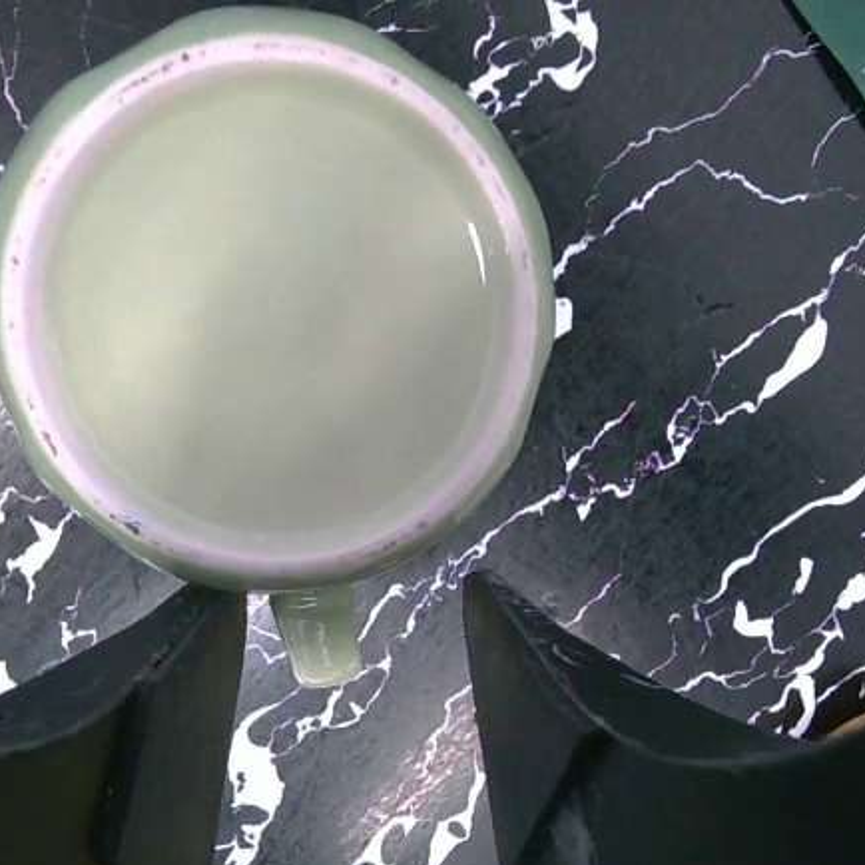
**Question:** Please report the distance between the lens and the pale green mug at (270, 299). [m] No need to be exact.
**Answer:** 0.10

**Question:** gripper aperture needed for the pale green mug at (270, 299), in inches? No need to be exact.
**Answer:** 3

